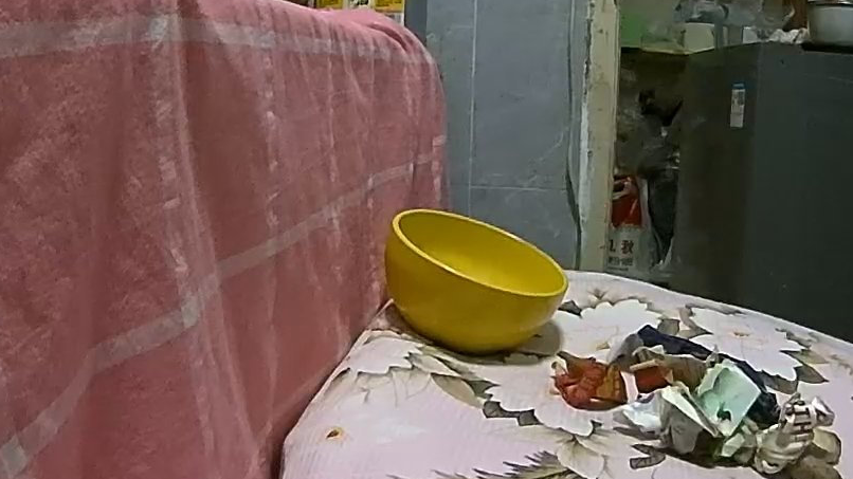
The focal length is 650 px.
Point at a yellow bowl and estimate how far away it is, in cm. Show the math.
Pixel: (465, 282)
Opposite edges: (385, 252), (550, 318)
Apparent size = sqrt((550 - 385)^2 + (318 - 252)^2) = 178 px
Actual size ≈ 12.4 cm
Depth = focal length * actual size / apparent size = 650 * 12.4 / 178 = 45.3 cm
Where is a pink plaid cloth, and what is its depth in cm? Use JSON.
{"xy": [12, 235], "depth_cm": 13.6}
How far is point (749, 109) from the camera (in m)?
1.226
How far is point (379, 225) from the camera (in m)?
0.531
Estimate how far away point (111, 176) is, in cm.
18.1
